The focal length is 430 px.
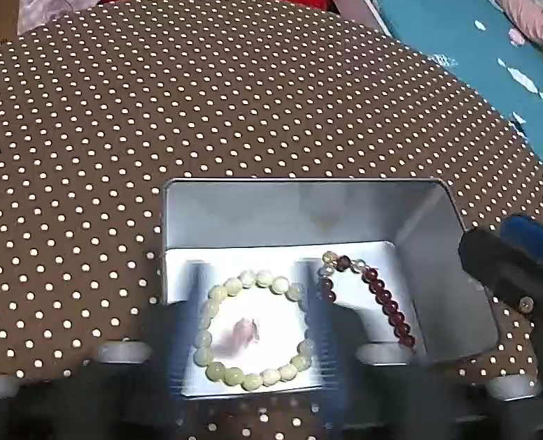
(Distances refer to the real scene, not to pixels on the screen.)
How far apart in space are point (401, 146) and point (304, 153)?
83 millimetres

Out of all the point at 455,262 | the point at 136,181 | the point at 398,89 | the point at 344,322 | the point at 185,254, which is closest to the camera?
the point at 344,322

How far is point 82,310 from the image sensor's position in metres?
0.211

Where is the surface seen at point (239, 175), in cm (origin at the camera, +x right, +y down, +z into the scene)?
(-2.1, -2.9, 28.0)

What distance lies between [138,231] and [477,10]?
1.401m

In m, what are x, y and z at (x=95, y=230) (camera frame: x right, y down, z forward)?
(-0.102, 0.008, 0.237)

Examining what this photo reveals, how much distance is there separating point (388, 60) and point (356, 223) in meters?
0.224

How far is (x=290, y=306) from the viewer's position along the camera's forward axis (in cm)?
23.2

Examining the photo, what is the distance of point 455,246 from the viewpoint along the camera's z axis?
208mm

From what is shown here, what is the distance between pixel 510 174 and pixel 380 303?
19.4 cm

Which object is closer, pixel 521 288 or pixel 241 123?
pixel 521 288

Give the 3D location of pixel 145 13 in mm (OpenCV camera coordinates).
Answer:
(-116, -189, 355)

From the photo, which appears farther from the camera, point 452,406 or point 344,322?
point 344,322

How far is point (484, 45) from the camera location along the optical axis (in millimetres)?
1066

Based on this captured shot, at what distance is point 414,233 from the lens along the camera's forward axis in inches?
9.69

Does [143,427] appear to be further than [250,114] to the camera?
No

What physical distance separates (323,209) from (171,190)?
0.080 meters

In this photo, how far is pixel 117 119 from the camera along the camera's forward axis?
28.3 cm

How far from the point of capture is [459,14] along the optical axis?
44.89 inches

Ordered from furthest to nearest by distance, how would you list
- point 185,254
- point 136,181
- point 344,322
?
point 136,181
point 185,254
point 344,322

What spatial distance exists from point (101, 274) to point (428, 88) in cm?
32.6

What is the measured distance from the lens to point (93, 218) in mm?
240

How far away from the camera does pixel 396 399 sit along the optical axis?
0.075 metres
